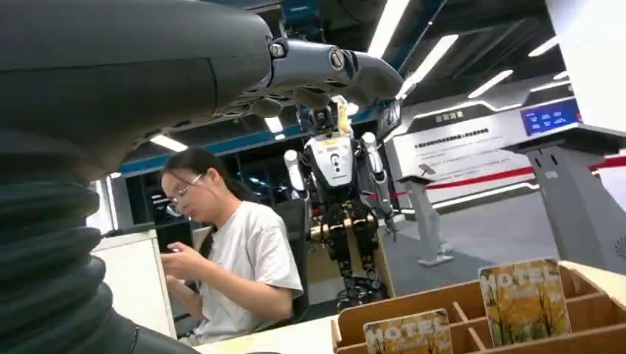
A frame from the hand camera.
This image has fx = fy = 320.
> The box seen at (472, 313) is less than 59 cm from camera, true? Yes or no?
Yes
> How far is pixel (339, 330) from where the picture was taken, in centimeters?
24 cm
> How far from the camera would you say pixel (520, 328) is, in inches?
8 in
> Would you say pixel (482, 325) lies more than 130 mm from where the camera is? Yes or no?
Yes
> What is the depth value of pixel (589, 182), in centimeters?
129 cm
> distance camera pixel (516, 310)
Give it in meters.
0.21 m
